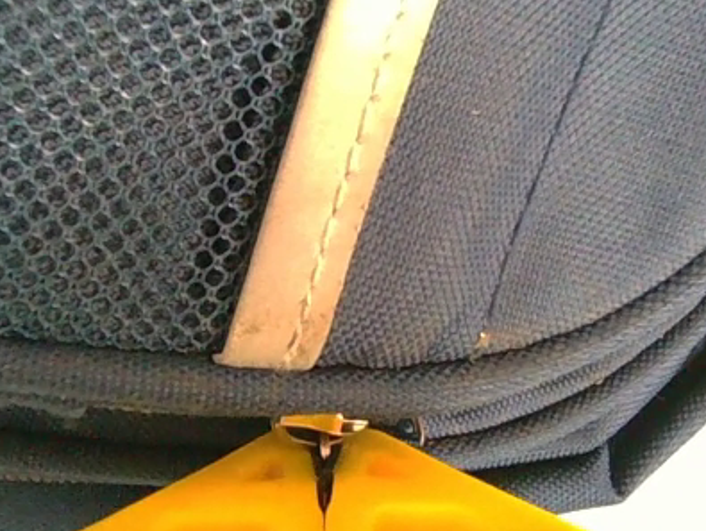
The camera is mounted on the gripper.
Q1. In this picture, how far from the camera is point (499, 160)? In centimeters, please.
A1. around 8.0 cm

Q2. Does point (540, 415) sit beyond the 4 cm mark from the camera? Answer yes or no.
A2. yes

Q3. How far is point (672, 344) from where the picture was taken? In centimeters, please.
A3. around 11.3 cm

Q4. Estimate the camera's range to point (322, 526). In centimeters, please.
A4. around 7.0 cm

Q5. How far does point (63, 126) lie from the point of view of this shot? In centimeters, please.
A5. around 6.5 cm

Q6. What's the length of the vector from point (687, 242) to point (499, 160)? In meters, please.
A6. around 0.036 m

